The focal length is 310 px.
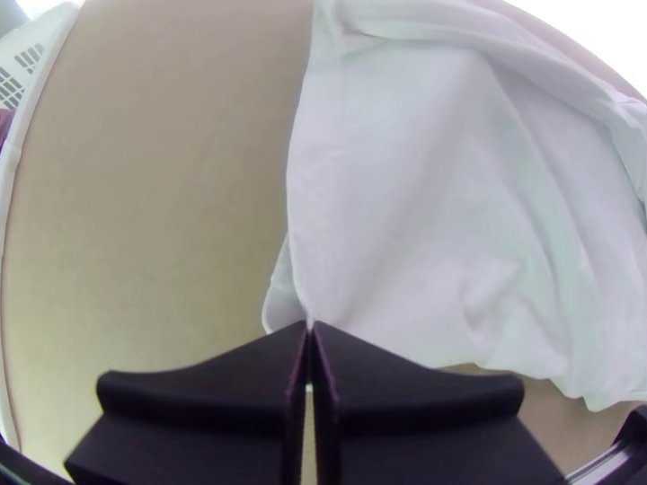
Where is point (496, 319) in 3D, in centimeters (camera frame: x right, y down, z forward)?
(12.8, 5.6, 19.8)

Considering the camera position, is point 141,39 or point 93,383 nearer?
point 93,383

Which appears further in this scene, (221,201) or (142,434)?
(221,201)

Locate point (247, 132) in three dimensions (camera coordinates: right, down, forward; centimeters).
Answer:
(-5.2, -7.7, 20.2)

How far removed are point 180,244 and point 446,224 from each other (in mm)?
179

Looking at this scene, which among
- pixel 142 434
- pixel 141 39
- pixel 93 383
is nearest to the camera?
pixel 142 434

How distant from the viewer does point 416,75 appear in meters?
0.213

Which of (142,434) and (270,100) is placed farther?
(270,100)

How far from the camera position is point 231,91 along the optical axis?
20.5 centimetres

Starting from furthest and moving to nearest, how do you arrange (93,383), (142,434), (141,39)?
(141,39), (93,383), (142,434)

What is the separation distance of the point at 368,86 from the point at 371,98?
0.011 m

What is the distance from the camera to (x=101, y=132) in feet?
0.623

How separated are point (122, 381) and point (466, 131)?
256mm

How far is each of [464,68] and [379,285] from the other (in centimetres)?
20.5

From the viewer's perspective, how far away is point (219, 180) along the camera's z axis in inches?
7.67

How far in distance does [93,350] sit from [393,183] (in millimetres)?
242

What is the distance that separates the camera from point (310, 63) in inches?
8.33

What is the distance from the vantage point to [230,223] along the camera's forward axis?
0.191m

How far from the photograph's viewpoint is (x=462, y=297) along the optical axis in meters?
0.194

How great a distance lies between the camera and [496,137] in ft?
0.730

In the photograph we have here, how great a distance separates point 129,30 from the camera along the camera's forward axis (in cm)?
20.7

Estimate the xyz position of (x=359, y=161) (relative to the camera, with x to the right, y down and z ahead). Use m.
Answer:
(0.024, -0.054, 0.200)

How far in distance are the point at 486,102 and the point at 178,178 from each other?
0.258 m
